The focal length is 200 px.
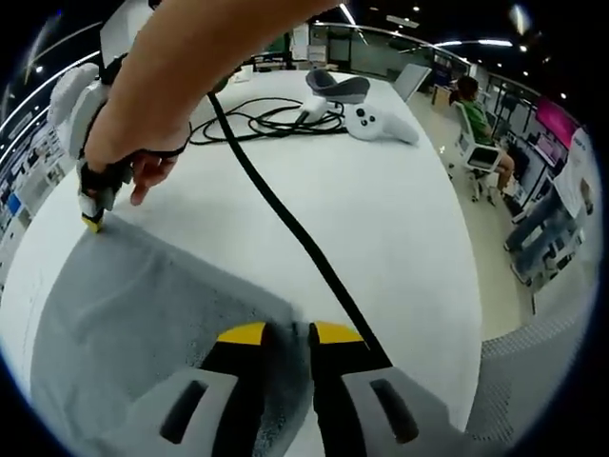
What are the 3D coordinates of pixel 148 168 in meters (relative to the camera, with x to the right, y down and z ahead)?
(-0.158, -0.067, 0.162)

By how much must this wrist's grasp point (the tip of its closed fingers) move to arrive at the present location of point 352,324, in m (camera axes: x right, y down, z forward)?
(0.040, 0.013, 0.002)

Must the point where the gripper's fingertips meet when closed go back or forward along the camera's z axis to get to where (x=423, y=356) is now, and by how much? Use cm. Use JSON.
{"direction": "back", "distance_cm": 2.0}

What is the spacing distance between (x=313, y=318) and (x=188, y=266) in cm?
11.2

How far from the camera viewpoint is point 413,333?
0.382 feet

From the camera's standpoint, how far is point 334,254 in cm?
16.2

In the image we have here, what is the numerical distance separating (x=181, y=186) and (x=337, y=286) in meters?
0.224

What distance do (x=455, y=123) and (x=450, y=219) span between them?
503.4cm

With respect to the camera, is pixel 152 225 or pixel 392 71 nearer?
pixel 152 225

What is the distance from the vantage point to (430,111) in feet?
10.564

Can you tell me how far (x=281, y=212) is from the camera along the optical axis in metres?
0.184

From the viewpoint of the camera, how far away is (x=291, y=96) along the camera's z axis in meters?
0.489

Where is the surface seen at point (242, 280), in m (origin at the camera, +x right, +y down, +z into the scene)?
(-0.043, 0.037, 0.148)

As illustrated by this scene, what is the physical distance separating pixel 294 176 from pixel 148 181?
16.6 cm

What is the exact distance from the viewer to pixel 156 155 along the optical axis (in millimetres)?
155

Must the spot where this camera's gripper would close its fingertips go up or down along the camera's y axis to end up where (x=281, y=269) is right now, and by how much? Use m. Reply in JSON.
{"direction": "up", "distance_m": 0.021}

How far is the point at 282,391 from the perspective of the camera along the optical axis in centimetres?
9.2

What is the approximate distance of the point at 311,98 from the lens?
0.317 meters

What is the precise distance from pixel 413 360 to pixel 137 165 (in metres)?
0.300

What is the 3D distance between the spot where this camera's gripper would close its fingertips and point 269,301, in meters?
0.020

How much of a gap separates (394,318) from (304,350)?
6.9 centimetres

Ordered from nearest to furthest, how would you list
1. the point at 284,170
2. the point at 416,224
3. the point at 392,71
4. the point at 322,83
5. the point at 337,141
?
the point at 416,224, the point at 284,170, the point at 337,141, the point at 322,83, the point at 392,71

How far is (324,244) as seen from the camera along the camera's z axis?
0.169 m

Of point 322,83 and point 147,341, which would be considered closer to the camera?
point 147,341

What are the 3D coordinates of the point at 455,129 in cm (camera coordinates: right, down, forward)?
(320.0, -210.8, 277.4)

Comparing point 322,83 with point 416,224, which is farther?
point 322,83

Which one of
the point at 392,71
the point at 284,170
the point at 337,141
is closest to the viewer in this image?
the point at 284,170
